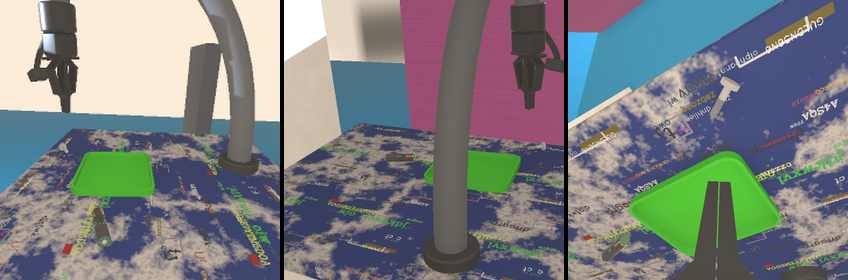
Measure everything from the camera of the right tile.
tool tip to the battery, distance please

29.7 cm

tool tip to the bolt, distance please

10.0 cm

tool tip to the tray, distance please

17.5 cm

